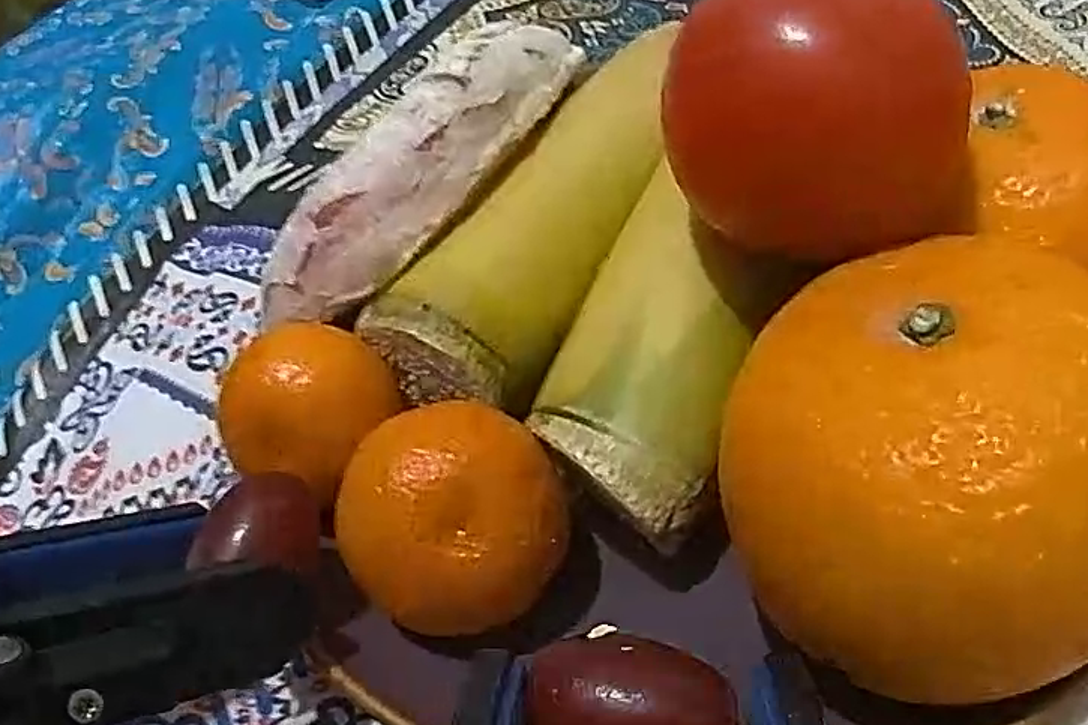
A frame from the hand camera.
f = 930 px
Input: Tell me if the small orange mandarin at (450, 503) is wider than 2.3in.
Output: No
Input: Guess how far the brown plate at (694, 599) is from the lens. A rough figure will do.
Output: 6in
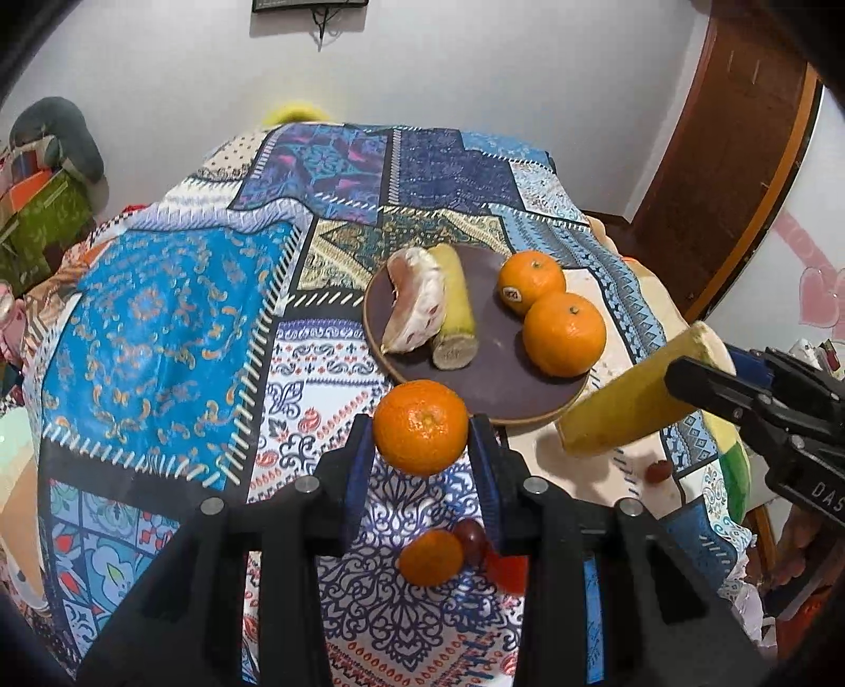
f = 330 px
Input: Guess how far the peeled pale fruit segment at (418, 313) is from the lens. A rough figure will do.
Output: 8in
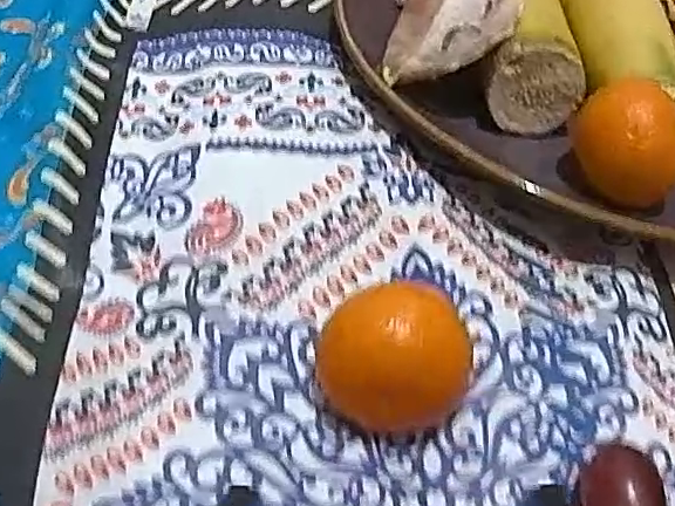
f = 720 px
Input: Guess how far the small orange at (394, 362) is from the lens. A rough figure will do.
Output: 6in
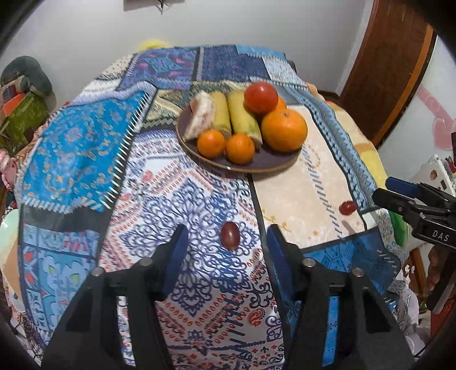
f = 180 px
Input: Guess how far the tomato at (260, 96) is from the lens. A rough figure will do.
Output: 8in
